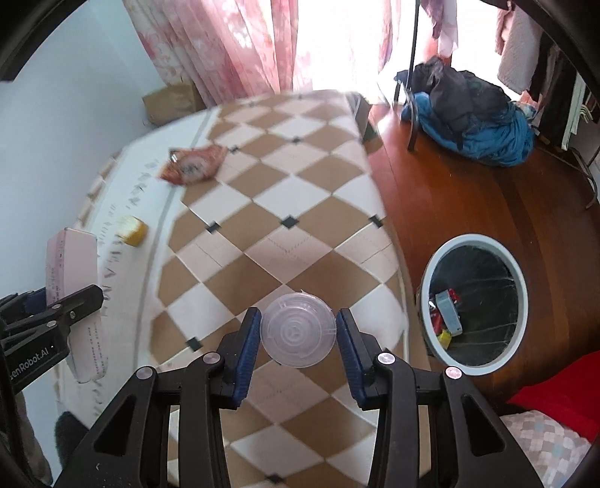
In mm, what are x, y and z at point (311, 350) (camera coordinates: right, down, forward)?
(8, 49, 115)

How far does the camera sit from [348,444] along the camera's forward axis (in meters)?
0.129

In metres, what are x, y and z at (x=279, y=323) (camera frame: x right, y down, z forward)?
(-0.009, 0.036, 0.121)

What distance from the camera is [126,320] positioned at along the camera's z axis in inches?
7.99

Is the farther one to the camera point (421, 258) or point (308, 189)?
point (421, 258)

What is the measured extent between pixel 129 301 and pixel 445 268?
1.800 feet

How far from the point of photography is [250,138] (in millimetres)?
275

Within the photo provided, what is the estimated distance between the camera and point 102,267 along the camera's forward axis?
9.55 inches

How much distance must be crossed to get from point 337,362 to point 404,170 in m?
0.792

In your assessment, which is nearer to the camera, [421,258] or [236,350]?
[236,350]

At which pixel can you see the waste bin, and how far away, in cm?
(474, 240), 33.2 cm

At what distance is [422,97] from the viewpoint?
63.0 centimetres

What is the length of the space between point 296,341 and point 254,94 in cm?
96.0

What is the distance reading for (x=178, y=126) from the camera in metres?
0.341

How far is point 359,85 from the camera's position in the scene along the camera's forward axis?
0.820 m

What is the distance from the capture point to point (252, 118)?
0.975ft

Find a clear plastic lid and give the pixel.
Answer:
(297, 330)

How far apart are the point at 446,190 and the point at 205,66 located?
3.146 feet

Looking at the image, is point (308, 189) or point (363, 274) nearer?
point (363, 274)
